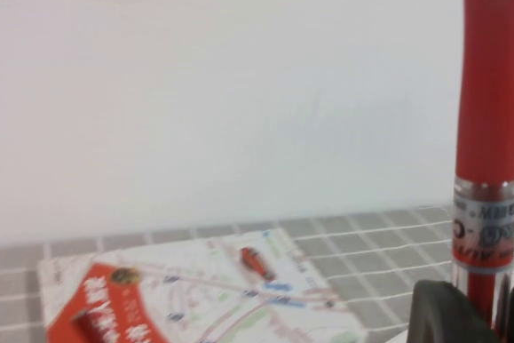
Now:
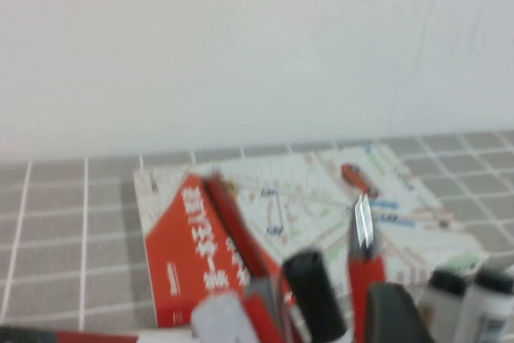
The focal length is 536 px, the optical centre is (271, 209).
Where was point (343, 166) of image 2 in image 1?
[242, 250]
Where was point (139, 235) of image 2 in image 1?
[42, 326]
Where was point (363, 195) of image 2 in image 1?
[259, 278]
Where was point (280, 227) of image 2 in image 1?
[181, 313]
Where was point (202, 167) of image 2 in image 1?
[107, 255]
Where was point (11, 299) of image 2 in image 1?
out of view
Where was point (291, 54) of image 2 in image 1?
[194, 148]
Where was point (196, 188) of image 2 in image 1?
[100, 277]
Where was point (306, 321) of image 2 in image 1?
out of view
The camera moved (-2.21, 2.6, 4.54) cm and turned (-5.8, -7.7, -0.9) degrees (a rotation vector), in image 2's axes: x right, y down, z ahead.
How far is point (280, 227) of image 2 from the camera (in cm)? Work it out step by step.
Match in image 1: (181, 313)
Lens distortion: small
Corrected for the turn = (181, 313) rotated by (5.8, 7.7, 0.9) degrees = (254, 256)
Parallax in y = 256 - 227 = 29 px
Pixels from centre = 256 - 209 = 47 px
Depth = (focal length · move down - pixels from centre · move ahead) / parallax = (536 · 2.6 - 47 · 4.54) / 29 = (1393.6 - 213.38) / 29 = 1180.22 / 29 = 40.7 cm
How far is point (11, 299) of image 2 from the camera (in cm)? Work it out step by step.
Match in image 1: out of view, so can't triangulate
Depth by eye ≈ 36.1 cm
